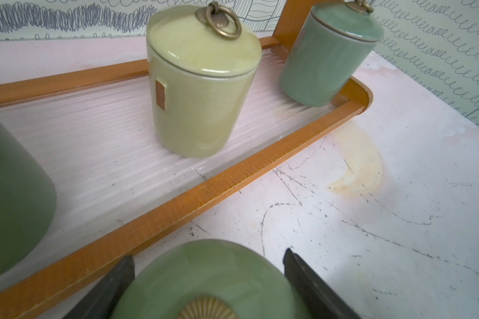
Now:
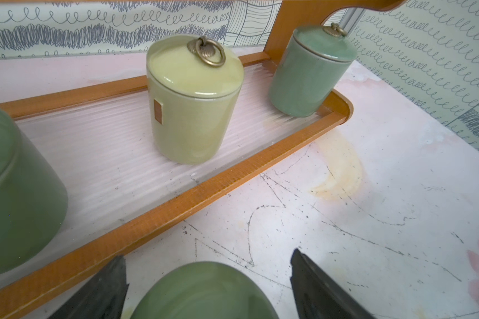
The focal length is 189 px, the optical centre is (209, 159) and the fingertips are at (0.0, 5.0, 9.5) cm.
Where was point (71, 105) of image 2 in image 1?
[62, 91]
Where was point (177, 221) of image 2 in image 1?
[183, 222]
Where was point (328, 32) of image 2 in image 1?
[352, 7]
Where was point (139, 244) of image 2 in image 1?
[140, 250]
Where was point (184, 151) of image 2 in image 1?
[189, 142]
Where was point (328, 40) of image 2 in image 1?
[352, 17]
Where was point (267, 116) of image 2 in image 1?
[279, 105]
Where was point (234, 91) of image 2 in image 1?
[250, 71]
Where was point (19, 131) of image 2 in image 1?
out of view
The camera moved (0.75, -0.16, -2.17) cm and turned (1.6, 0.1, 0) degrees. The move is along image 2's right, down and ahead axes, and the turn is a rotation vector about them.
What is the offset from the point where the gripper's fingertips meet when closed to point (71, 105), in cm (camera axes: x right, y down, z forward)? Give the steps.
Match in image 1: (62, 91)
Lens distortion: small
Without the rotation = (62, 91) rotated by (-1.6, -0.1, 0) degrees = (63, 97)
Disparity in x = 63 - 71 = -8 px, too small to triangulate
Depth ≈ 21.6 cm
Right of the camera ≈ -15.8 cm
Down from the camera ≈ -5.8 cm
From the fingertips = (right, down, depth) - fingertips = (-15.8, -5.8, 21.6) - (0.0, 5.0, 9.5) = (-15.8, -10.8, 12.1) cm
Would closing now pinch that exact spot? no
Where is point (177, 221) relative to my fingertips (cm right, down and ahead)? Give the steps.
Match in image 1: (183, 222)
Lens distortion: small
Without the rotation = (183, 222) rotated by (-1.6, -0.1, 0) degrees = (182, 228)
Disparity in y = 228 - 221 = 7 px, too small to triangulate
Depth ≈ 15.9 cm
Right of the camera ≈ -2.7 cm
Down from the camera ≈ 4.9 cm
From the fingertips = (right, down, depth) - fingertips = (-2.7, 4.9, 15.9) - (0.0, 5.0, 9.5) = (-2.7, -0.1, 6.4) cm
Would closing now pinch that exact spot? no
